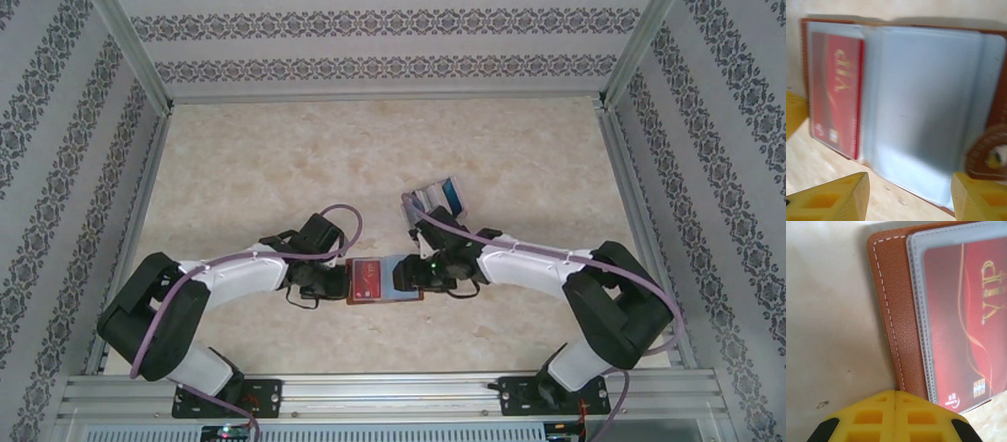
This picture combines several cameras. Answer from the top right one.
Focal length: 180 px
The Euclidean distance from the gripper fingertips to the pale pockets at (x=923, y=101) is 42 millimetres.
